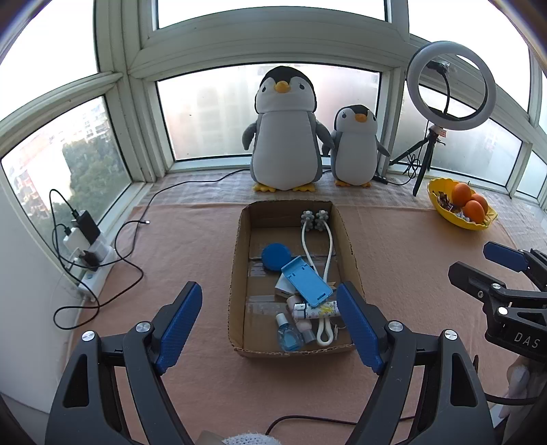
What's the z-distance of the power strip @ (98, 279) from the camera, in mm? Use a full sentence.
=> The distance between the lens and the power strip @ (98, 279) is 313 mm.
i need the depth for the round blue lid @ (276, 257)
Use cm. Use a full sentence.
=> From the viewpoint of this photo, the round blue lid @ (276, 257) is 34.6 cm away.
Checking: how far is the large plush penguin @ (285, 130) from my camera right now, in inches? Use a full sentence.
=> The estimated depth of the large plush penguin @ (285, 130) from the camera is 16.8 in.
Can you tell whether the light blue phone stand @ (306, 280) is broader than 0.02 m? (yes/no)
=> Yes.
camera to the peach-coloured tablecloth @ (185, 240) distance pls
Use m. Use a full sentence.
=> The peach-coloured tablecloth @ (185, 240) sits 0.411 m from the camera.
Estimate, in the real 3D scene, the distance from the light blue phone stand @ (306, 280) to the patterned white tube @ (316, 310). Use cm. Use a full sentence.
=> The actual distance between the light blue phone stand @ (306, 280) and the patterned white tube @ (316, 310) is close to 4.6 cm.
